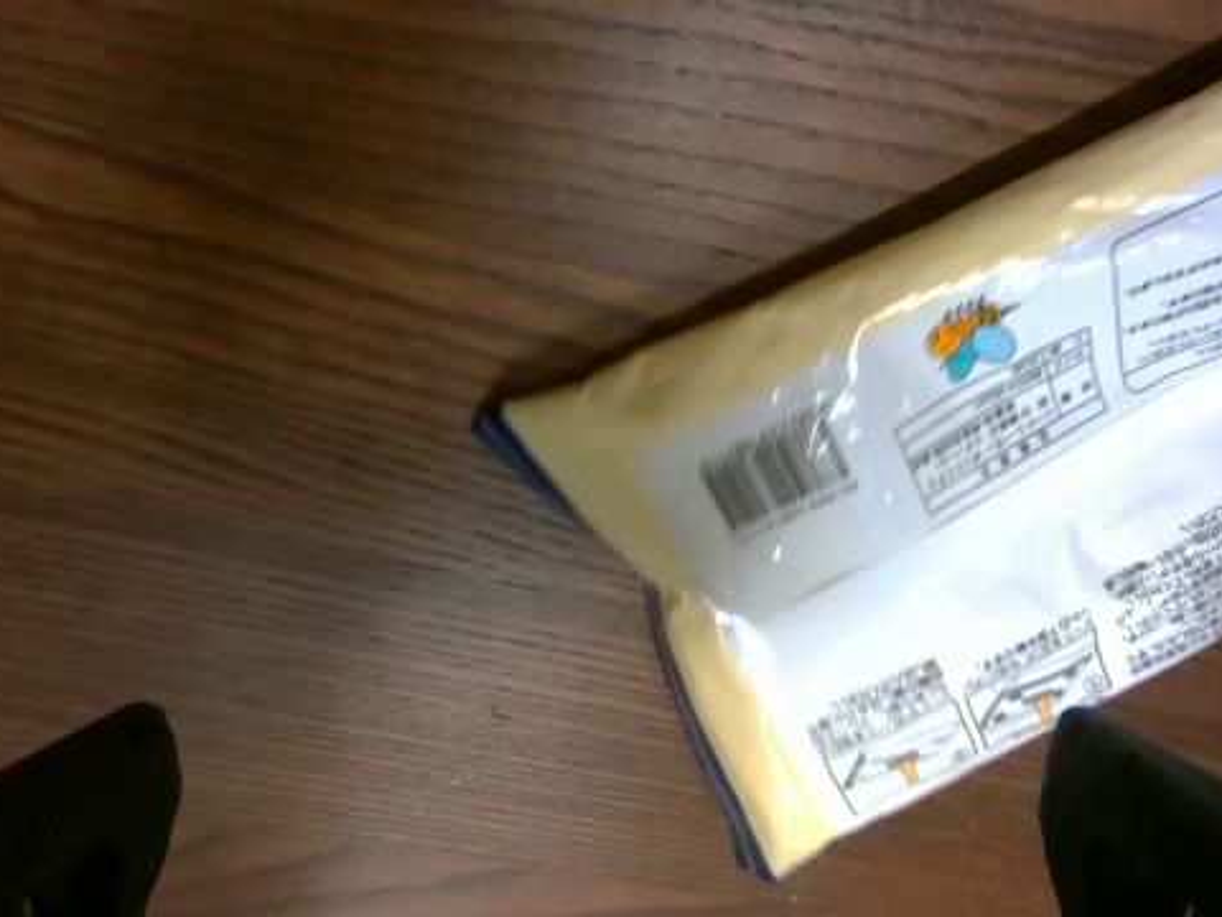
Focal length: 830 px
Panning which way, left or right, would be sensible if you want the package centred in the shot? right
In a left-to-right scan of the image, is the package met after or before the midpoint? after
